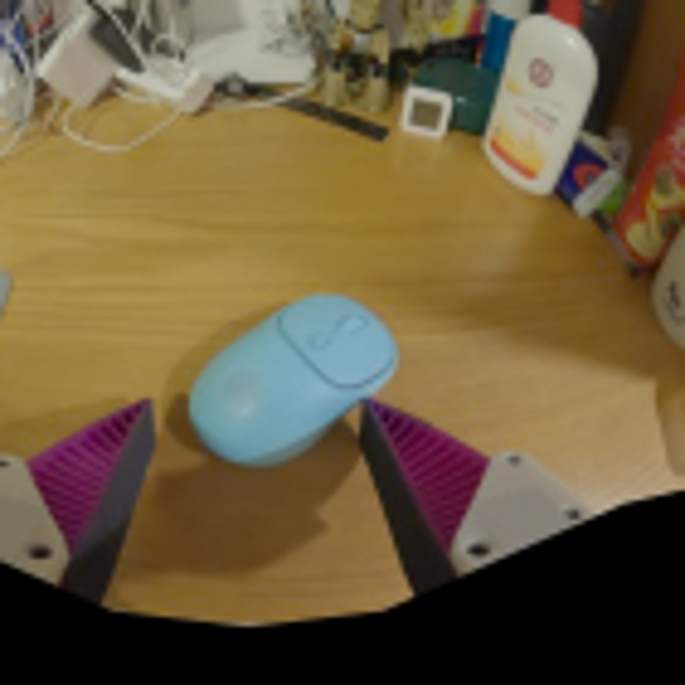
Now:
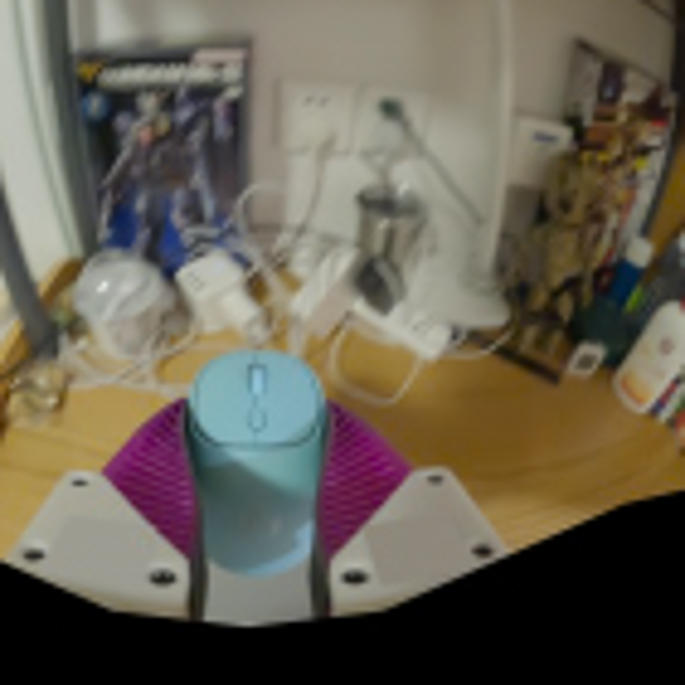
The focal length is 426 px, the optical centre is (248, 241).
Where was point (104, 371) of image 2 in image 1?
out of view
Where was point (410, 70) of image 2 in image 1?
out of view
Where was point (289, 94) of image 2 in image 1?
out of view
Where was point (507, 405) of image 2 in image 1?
[283, 152]
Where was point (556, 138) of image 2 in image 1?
out of view
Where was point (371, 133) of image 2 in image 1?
out of view
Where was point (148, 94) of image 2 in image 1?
out of view
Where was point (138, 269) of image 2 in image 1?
out of view
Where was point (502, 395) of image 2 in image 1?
[280, 143]
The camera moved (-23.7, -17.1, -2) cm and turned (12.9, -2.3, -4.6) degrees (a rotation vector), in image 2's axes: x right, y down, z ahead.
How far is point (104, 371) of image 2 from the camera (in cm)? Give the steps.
Match in image 1: out of view, so can't triangulate
Depth by eye: about 42.9 cm
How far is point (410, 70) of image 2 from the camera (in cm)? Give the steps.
Match in image 1: out of view, so can't triangulate
Depth by eye: about 44.6 cm
